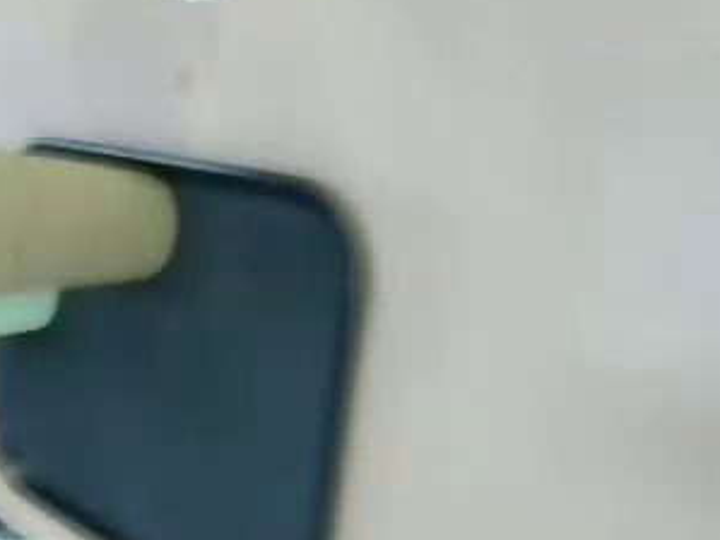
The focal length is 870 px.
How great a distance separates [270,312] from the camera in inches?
18.74

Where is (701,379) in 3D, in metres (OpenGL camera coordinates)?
(0.142, -0.045, -0.342)

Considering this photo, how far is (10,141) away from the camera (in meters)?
0.64

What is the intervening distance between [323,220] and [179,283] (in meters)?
0.12

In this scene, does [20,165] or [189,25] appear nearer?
[20,165]

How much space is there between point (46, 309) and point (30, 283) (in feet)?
0.51

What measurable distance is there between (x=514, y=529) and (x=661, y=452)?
8.3 cm

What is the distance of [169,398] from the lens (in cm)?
52.9

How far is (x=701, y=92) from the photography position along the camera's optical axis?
34.3 centimetres

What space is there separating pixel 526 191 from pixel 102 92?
12.62 inches

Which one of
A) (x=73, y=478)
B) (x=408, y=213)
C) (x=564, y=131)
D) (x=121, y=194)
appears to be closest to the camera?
(x=564, y=131)

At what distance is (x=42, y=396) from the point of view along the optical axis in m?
0.61

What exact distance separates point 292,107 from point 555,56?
6.02 inches

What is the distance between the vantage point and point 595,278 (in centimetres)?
37.0

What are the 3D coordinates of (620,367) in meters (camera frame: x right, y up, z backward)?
(0.112, -0.042, -0.364)

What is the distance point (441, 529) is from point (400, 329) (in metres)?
0.10

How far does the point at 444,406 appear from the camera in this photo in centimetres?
41.6

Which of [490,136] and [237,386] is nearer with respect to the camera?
[490,136]

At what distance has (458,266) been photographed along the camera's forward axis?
0.41 metres

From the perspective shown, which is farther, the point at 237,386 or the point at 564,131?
the point at 237,386

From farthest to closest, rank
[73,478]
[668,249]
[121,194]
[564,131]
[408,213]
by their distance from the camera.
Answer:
[73,478]
[121,194]
[408,213]
[564,131]
[668,249]

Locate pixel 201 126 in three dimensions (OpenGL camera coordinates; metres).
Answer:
(-0.096, 0.086, -0.513)

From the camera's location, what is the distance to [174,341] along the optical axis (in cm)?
52.5
